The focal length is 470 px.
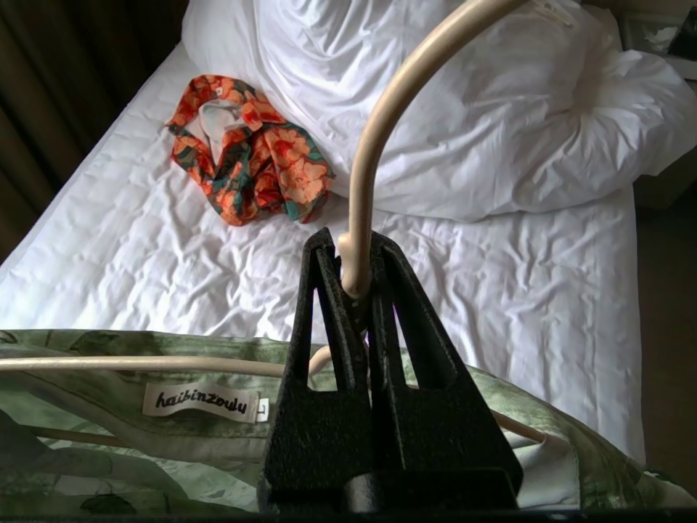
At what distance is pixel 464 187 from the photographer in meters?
0.88

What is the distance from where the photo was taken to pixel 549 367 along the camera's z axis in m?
0.79

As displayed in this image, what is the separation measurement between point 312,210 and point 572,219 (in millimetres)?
520

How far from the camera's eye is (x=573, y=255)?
0.92 m

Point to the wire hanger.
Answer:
(375, 144)

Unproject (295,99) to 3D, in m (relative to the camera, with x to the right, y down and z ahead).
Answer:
(-0.108, -0.324, 0.929)

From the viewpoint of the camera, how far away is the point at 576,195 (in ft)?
3.08

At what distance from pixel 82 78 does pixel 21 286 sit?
3.729 feet

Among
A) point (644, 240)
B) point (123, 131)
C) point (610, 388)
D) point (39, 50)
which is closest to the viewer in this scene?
point (610, 388)

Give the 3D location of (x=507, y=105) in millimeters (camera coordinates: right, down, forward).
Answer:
(279, -276, 846)

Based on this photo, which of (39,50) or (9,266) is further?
(39,50)

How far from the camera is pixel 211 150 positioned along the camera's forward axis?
989 millimetres

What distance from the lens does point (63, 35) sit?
4.936 feet

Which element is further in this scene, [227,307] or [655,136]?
[655,136]

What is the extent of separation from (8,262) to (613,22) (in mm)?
1648

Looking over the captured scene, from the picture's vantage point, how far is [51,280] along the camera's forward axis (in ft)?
2.75

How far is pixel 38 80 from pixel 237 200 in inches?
42.25

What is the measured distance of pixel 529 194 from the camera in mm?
904
